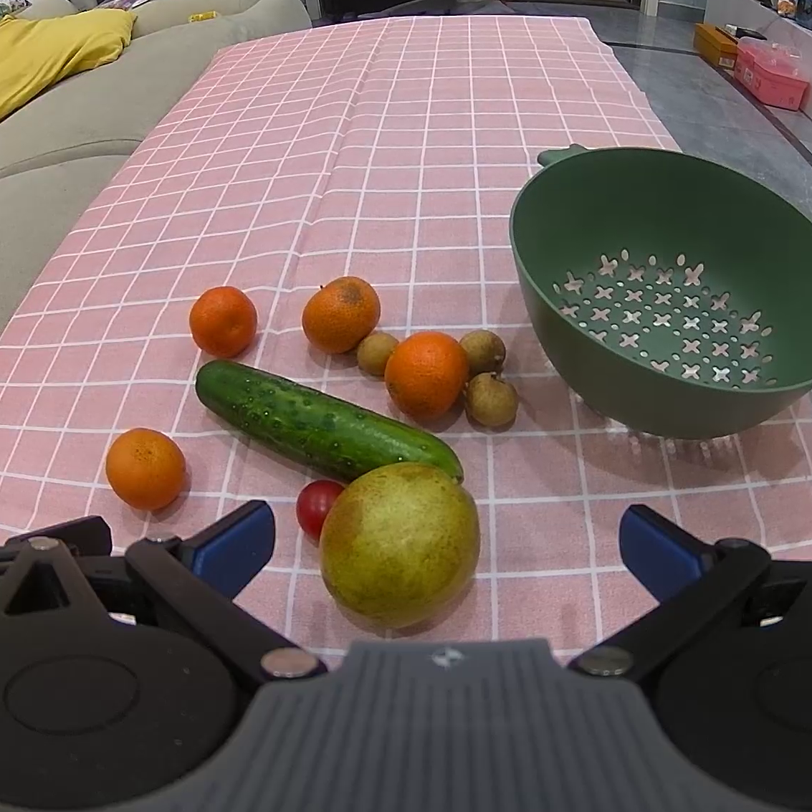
**From the camera's view, does putting your hand on the left side of the green colander at (x=685, y=299) and pushing move the green colander at (x=685, y=299) toward the orange at (x=143, y=461)?**
no

**To place a cup beside the cucumber at (x=307, y=426) on the side away from the green colander at (x=685, y=299), should it go left or right of the cucumber at (x=307, y=426) in the image?**
left

**If a robot that mixes up left and right were told to grab the one on the right in this view, which of the cucumber at (x=307, y=426) or the orange at (x=143, y=461) would it grab?**
the orange

**Suppose both were swapped for identical balls at the same spots. Which ball would appear larger, the yellow-green fruit at (x=403, y=529) or the green colander at (x=685, y=299)?**
the yellow-green fruit

